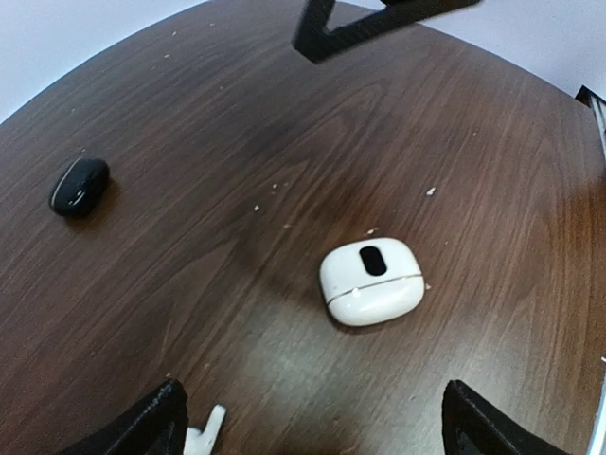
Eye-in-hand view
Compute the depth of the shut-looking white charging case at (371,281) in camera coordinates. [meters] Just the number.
0.156
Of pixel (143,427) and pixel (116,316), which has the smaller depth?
pixel (143,427)
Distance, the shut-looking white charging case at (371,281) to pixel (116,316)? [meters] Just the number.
0.148
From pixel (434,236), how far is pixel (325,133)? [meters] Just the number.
0.121
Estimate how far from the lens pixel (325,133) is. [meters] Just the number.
0.251
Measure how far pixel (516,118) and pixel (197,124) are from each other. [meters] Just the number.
0.332
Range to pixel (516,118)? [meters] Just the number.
0.289
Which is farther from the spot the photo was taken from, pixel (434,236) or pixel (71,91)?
pixel (71,91)
